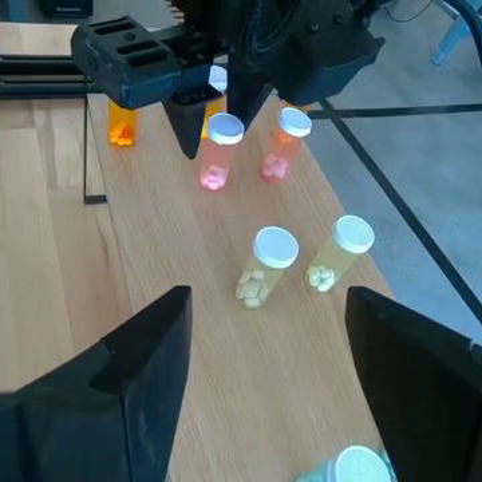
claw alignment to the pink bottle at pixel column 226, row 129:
left 0.8 centimeters, then up 1.9 centimeters
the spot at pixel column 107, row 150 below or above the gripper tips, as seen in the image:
above
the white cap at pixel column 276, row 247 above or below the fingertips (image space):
above
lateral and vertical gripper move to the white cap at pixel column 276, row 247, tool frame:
right 2.1 centimeters, then down 4.0 centimeters
